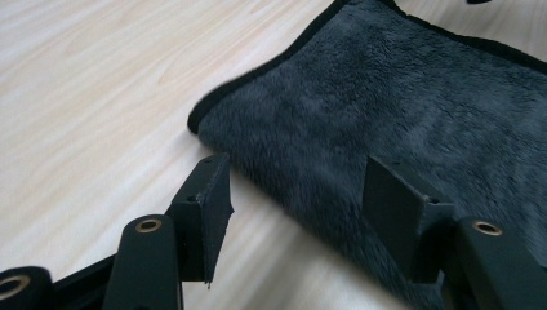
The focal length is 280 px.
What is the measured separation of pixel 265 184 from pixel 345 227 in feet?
0.145

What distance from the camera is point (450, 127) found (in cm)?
16.9

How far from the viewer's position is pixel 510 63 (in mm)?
197

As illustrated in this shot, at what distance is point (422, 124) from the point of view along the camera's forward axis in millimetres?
169

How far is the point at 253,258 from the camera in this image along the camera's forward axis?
13.4 cm

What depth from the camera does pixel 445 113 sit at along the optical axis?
175mm

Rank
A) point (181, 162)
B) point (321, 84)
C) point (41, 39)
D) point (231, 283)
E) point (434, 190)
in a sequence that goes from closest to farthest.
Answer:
point (434, 190) < point (231, 283) < point (181, 162) < point (321, 84) < point (41, 39)

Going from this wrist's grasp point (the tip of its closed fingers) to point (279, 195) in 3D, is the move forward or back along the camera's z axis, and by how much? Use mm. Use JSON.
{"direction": "forward", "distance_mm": 29}

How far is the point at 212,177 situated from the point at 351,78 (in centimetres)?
13.9

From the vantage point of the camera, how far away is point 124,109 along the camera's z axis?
0.573 feet

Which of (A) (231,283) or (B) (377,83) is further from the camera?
(B) (377,83)

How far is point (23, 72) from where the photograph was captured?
0.185m

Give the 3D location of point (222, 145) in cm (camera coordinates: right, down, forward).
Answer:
(-2.7, -0.5, 14.8)

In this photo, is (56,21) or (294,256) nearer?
(294,256)

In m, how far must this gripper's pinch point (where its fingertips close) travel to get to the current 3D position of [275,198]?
0.037

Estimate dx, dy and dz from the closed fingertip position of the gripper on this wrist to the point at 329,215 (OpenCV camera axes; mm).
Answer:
(17, 21, 21)

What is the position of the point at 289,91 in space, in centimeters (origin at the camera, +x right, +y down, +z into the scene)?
(1.0, -4.0, 17.4)

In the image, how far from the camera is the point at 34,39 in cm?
20.1

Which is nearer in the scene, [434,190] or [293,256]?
[434,190]

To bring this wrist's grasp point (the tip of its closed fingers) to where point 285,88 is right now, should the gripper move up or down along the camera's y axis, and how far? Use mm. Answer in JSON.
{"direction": "up", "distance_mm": 49}

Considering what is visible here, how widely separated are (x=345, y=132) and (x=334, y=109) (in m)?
0.018

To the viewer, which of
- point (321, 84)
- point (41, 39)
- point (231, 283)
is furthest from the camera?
point (41, 39)

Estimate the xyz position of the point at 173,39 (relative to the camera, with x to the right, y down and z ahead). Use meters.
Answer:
(-0.075, -0.087, 0.210)

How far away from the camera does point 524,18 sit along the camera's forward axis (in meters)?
0.250

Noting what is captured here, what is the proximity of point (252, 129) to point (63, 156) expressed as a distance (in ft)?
0.351

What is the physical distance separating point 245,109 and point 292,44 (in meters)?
0.074

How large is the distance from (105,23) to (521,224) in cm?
29.6
